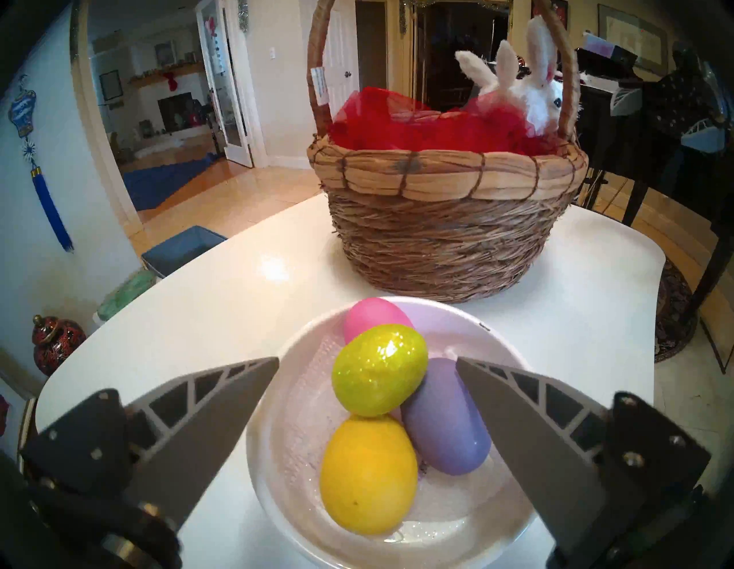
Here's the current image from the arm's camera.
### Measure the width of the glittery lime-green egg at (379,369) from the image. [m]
It's about 0.044 m across.

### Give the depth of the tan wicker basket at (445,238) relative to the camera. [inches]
Somewhere near 7.4 in.

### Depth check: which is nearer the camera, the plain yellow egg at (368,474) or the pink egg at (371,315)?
That's the plain yellow egg.

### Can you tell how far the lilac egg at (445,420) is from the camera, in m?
0.112 m or so.

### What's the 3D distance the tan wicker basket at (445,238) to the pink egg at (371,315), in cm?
Looks like 8.0 cm.

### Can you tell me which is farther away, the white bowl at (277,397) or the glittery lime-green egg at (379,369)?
That's the white bowl.

